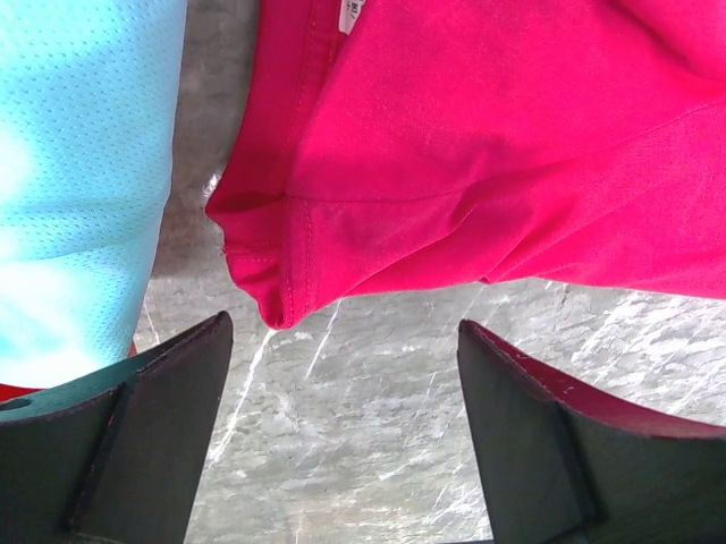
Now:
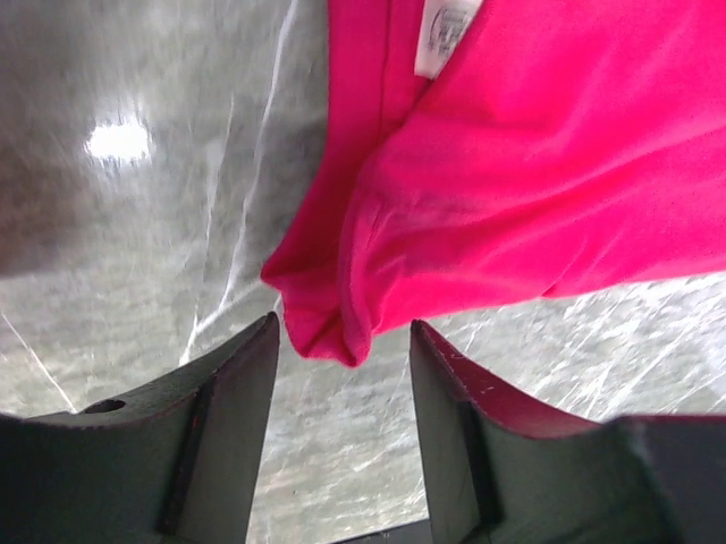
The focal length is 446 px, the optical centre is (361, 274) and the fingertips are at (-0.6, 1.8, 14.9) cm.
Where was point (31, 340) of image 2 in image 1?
[157, 325]
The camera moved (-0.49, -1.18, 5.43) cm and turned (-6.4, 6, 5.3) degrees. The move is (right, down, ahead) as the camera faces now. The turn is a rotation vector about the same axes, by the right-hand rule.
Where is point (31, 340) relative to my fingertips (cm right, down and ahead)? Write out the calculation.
Same point in image 1: (157, 325)
Lens distortion: small
Corrected for the turn = (157, 325) rotated by (6.4, -6, -5.3) degrees = (103, 298)
Parallax in x = 103 - 31 = 72 px
Pixels from centre = 103 - 361 = -258 px
Depth = (focal length * move right - pixels from centre * move ahead) / parallax = (446 * (-0.49) - (-258) * 5.43) / 72 = (-218.54 - (-1400.94)) / 72 = 1182.4 / 72 = 16.4 cm
Right of the camera ~ -12.3 cm
Down from the camera ~ 2.5 cm
From the fingertips = (right, down, depth) - fingertips = (-12.3, 2.5, 16.4) - (-0.6, 1.8, 14.9) = (-11.7, 0.7, 1.5) cm
If I closed now, would that point be between the fingertips? no
